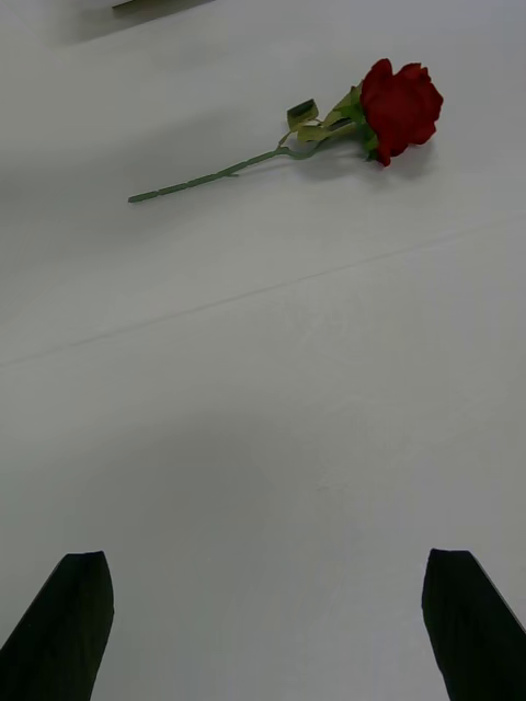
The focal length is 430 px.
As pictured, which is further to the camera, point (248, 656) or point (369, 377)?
point (369, 377)

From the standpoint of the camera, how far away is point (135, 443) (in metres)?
0.350

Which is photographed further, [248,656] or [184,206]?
[184,206]

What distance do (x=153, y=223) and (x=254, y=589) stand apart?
1.122 ft

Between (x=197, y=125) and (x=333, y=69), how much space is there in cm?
16.7

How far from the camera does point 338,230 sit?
39.9 centimetres

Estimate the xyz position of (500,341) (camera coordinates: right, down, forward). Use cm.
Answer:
(19.1, -0.9, 33.7)

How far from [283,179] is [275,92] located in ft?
0.426

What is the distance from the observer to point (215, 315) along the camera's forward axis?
1.259 ft

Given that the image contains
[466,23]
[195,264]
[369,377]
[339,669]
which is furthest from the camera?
[466,23]

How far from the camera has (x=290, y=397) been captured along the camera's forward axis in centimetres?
34.5

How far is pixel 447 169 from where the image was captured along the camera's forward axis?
1.336 ft

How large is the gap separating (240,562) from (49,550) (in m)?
0.149

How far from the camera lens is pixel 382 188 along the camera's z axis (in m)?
0.410

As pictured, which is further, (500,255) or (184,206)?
(184,206)

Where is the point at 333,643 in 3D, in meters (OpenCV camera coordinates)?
(0.050, 0.190, 0.278)

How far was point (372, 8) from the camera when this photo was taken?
1.683 ft

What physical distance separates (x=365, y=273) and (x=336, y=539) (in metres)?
0.219

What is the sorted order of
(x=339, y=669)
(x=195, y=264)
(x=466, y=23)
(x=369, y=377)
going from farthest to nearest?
(x=466, y=23) > (x=195, y=264) > (x=369, y=377) > (x=339, y=669)

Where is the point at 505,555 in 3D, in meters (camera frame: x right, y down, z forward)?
(0.164, 0.135, 0.282)

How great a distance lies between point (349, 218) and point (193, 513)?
0.291 m

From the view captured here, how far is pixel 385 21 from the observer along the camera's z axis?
50.1 cm

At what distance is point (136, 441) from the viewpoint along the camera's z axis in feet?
1.150
